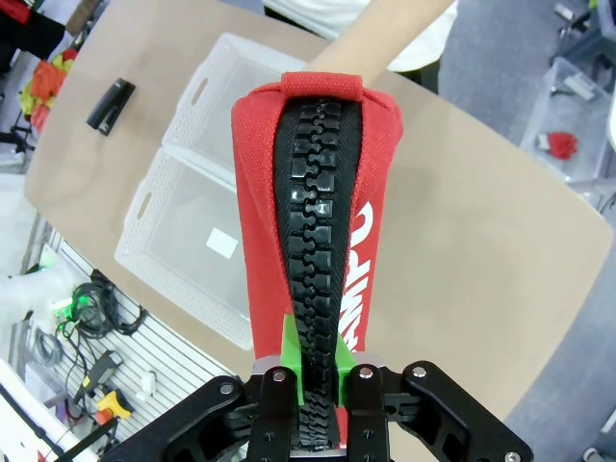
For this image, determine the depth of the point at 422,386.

approximately 9.6 cm

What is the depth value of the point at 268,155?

approximately 10.2 cm

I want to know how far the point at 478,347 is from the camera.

approximately 52.7 cm

